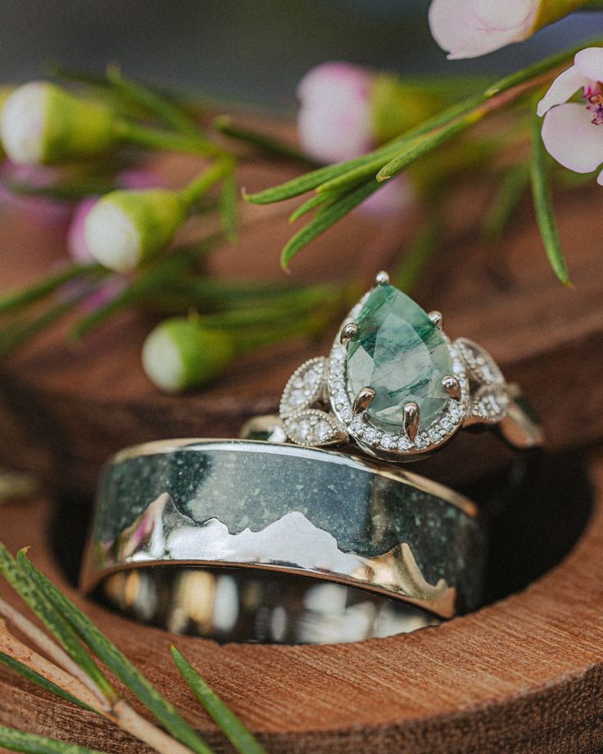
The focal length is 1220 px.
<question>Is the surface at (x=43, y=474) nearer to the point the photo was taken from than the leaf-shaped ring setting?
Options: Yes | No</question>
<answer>No</answer>
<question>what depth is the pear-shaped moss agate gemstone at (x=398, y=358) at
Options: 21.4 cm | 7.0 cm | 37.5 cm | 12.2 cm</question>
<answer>7.0 cm</answer>
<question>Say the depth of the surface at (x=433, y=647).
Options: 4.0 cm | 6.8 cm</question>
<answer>6.8 cm</answer>
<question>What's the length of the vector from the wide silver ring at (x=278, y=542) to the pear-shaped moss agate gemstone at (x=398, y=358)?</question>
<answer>1.2 cm</answer>
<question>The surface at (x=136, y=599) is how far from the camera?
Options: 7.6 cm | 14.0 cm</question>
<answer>7.6 cm</answer>
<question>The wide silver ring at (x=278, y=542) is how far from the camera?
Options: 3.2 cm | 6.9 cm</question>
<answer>6.9 cm</answer>
